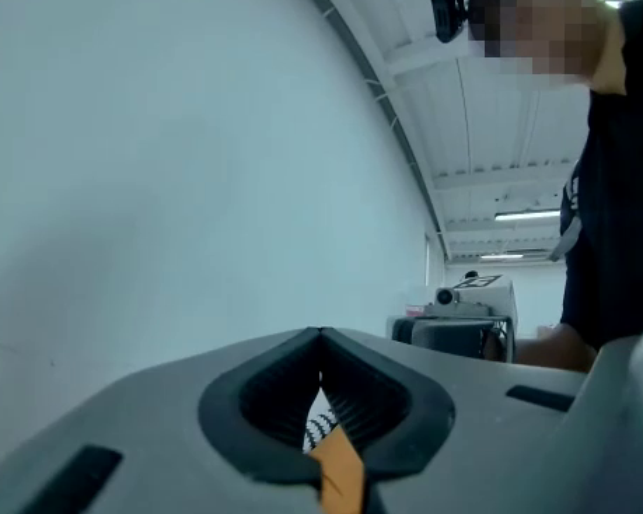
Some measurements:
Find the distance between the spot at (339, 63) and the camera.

Approx. 92.3 centimetres.

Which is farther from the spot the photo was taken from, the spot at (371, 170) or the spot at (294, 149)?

The spot at (371, 170).

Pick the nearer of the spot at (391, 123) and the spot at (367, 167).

The spot at (367, 167).

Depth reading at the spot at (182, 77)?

Approx. 33.2 centimetres.

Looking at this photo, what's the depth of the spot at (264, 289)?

Approx. 56.4 centimetres.

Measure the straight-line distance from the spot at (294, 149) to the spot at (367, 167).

Approx. 65.1 centimetres.

